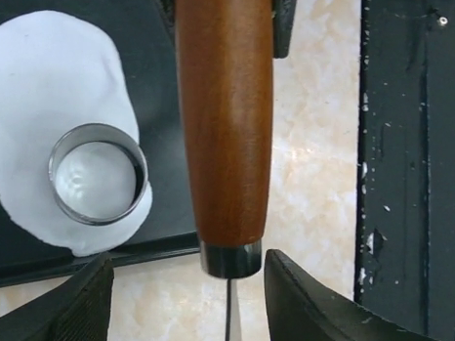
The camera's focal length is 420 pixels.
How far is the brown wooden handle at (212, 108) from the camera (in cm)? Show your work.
Physical size ≈ 2.3 cm
Edges: (181, 110), (271, 106)
Size in the image = sqrt((271 - 181)^2 + (110 - 106)^2) = 90 px
Depth = focal length * physical size / size in the image = 420 * 2.3 / 90 = 10.7 cm
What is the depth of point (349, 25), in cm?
39.7
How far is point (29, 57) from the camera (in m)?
0.327
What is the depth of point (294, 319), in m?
0.108
